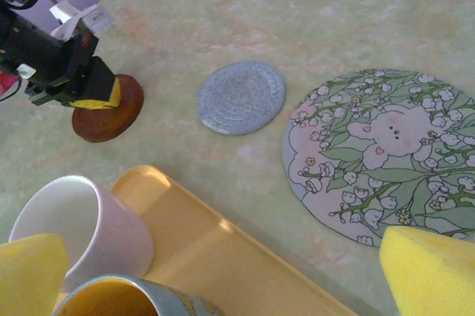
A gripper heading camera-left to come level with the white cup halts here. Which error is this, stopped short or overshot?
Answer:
Stopped short
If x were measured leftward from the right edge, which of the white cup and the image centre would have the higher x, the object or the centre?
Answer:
The object
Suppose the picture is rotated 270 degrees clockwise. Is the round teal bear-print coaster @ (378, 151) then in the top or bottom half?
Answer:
Top
